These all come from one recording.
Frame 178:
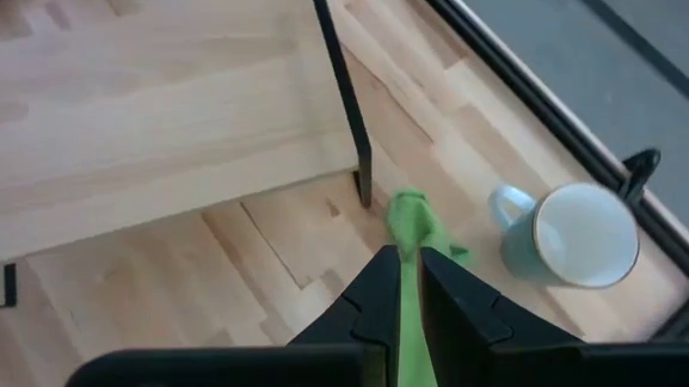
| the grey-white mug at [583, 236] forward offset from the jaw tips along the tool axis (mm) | 205 |
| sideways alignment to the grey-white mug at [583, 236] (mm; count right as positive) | +163 |
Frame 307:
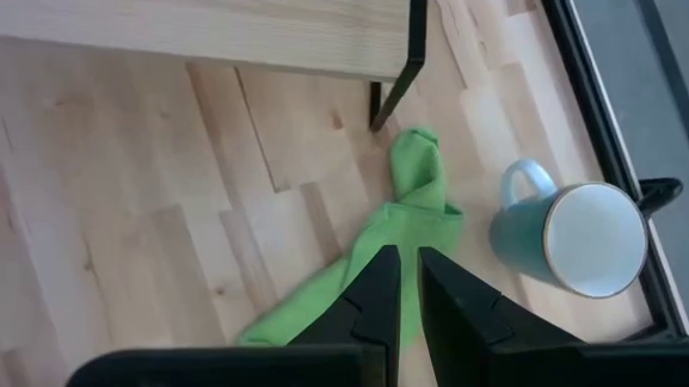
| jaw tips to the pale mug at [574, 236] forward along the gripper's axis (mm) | 183 |
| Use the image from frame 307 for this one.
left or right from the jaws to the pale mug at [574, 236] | right |
